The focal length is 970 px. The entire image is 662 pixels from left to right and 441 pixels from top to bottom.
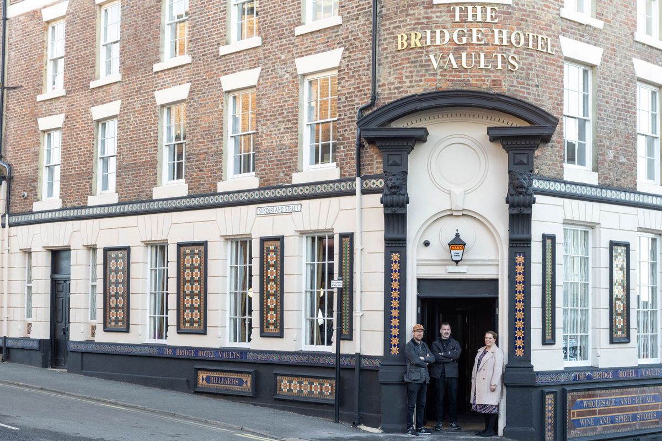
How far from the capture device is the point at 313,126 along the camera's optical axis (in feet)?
61.7

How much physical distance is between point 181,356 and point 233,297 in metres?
1.82

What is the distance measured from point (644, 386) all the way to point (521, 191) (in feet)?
17.0

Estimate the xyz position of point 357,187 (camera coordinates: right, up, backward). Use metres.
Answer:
(0.47, 0.59, -17.42)

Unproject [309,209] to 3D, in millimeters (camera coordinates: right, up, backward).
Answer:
(-407, 206, -18484)

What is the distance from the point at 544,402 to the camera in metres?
16.4

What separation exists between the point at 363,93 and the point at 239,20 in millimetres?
4213

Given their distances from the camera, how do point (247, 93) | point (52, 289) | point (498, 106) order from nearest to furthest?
1. point (498, 106)
2. point (247, 93)
3. point (52, 289)

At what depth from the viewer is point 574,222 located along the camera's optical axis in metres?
17.7

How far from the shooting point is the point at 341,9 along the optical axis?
59.3ft

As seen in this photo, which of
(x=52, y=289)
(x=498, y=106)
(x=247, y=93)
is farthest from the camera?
(x=52, y=289)

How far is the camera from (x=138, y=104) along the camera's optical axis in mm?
22297

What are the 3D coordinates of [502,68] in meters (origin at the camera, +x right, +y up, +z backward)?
(2.96, 2.61, -16.61)

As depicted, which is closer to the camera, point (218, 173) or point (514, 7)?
point (514, 7)

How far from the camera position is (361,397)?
56.5 feet

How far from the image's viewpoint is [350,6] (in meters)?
17.9

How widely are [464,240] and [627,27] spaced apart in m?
5.85

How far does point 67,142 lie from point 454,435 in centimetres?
1307

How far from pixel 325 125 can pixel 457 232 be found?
354cm

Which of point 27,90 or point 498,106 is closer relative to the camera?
point 498,106

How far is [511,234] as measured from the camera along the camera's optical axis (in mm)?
16500

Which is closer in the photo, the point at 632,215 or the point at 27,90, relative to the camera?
the point at 632,215

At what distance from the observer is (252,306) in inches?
771
